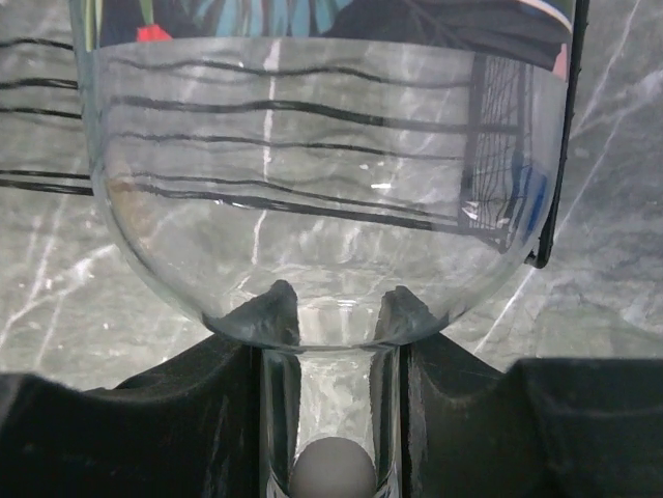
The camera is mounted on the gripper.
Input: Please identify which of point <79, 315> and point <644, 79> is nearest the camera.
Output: point <644, 79>
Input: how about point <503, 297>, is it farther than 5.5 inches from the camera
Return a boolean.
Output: true
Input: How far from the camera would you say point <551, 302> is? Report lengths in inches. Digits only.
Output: 11.0
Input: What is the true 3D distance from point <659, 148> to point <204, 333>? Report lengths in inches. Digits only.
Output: 12.3
